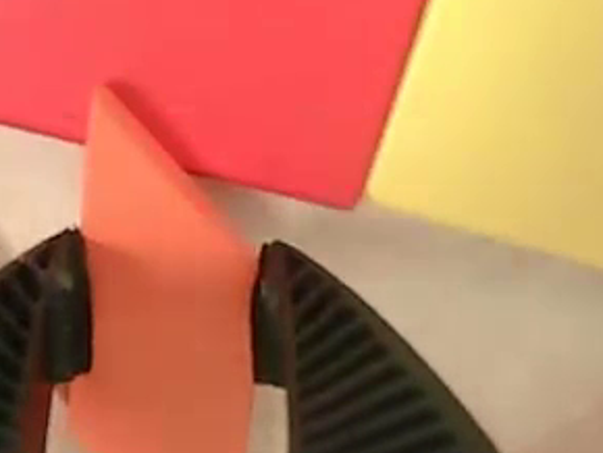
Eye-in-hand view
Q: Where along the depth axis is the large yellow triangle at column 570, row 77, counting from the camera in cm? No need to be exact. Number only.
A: 14
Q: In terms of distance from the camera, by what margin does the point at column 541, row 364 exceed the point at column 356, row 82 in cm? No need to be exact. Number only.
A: 3
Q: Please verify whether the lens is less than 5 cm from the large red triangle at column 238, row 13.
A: No
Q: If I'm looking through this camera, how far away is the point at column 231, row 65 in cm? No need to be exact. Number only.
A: 13
